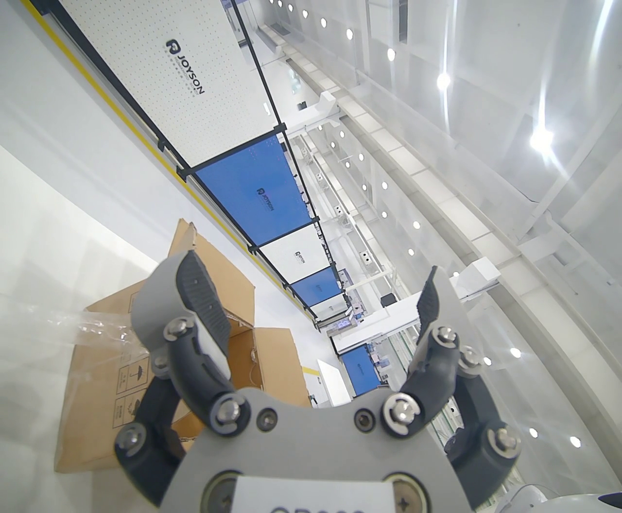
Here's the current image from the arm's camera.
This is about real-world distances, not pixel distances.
the point at (102, 217) distance from the point at (482, 79): 25.5 feet
range offset the point at (102, 217) behind the point at (66, 241): 2.7 feet
the point at (482, 79) depth estimate: 17.3 feet
closest between the point at (450, 187) and the point at (362, 193): the point at (450, 187)
real distance the point at (450, 187) to the point at (66, 241): 28.1 feet
depth reading for the point at (284, 193): 9.4 feet
the point at (153, 169) z distance from camera: 6.1 feet
